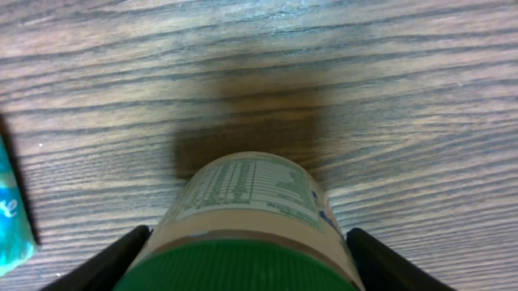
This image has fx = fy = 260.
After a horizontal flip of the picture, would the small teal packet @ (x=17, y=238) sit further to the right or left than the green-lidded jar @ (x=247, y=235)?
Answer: Right.
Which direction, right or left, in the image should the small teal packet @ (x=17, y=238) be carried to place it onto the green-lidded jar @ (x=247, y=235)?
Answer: Right.
